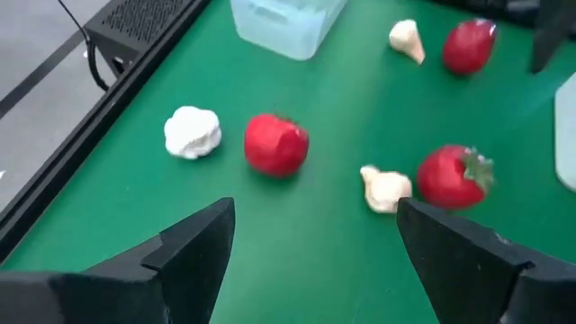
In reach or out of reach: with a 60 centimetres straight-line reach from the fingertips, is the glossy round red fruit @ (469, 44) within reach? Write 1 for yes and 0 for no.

1

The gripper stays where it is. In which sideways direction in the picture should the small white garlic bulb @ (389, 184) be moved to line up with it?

left

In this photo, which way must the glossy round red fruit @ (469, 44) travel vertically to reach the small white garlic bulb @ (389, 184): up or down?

down

